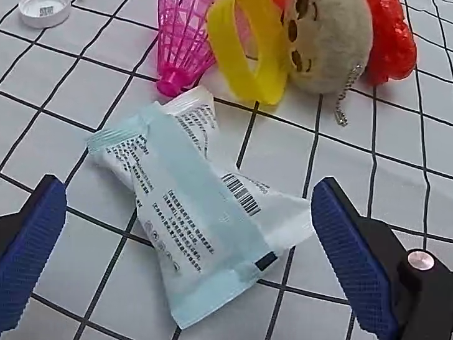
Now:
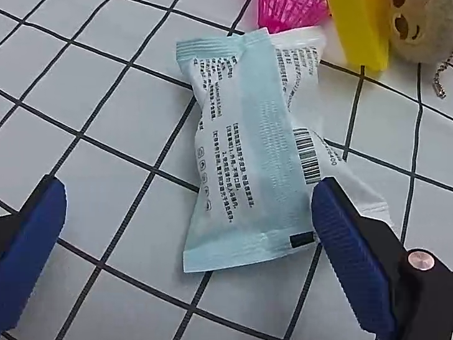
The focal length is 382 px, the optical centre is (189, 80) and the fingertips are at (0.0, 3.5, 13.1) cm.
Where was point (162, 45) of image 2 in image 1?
[69, 91]
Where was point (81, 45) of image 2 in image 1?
[2, 92]
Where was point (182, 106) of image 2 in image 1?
[83, 146]
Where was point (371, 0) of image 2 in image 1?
[267, 37]
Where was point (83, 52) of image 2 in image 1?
[3, 99]
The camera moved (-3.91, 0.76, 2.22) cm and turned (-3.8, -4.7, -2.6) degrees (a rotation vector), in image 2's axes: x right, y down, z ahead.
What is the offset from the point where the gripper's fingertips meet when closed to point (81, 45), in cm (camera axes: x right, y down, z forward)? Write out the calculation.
Same point in image 1: (2, 92)
Lens distortion: too large to triangulate
Depth ≈ 20.4 cm
Right of the camera ≈ -5.9 cm
Down from the camera ≈ -2.0 cm
Offset = (right, down, depth) - fingertips = (-5.9, -2.0, 20.4) - (0.0, 3.5, 13.1) = (-5.9, -5.5, 7.3) cm
Would the fingertips close on that exact spot? no
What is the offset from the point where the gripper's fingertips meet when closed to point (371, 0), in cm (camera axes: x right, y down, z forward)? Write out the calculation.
Same point in image 1: (267, 37)
Lens distortion: too large to triangulate
Depth ≈ 18.4 cm
Right of the camera ≈ 9.7 cm
Down from the camera ≈ -4.3 cm
Offset = (right, down, depth) - fingertips = (9.7, -4.3, 18.4) - (0.0, 3.5, 13.1) = (9.7, -7.8, 5.3) cm
Would the fingertips close on that exact spot? no
